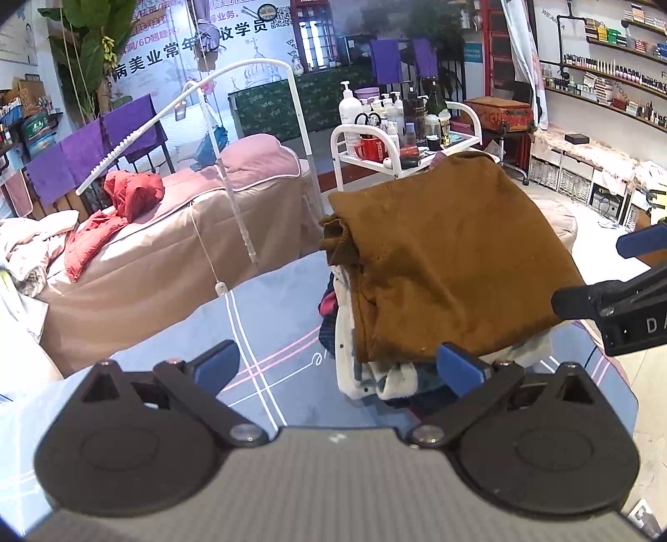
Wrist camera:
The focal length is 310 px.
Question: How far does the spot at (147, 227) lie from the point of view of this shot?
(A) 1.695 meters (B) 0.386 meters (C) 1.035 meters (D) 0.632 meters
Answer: C

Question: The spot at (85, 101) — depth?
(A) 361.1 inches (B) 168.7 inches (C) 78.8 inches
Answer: C

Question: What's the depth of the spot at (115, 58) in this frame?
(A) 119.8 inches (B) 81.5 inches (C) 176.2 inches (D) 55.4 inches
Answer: B

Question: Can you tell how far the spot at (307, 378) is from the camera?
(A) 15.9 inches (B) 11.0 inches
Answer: A

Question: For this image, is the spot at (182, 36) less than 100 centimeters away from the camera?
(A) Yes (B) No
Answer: B

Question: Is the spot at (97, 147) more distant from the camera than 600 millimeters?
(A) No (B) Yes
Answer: B

